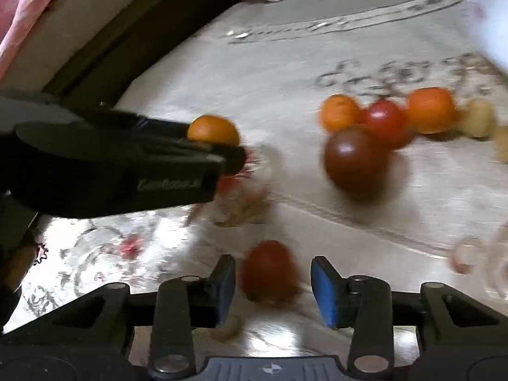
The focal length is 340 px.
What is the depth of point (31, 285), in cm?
23.8
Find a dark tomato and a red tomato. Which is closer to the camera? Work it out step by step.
Dark tomato: at (355, 158), depth: about 17.3 cm
Red tomato: at (386, 119), depth: about 19.5 cm
Depths: 17.3 < 19.5
Answer: dark tomato
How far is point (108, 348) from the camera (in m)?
0.056
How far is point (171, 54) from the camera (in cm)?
33.2
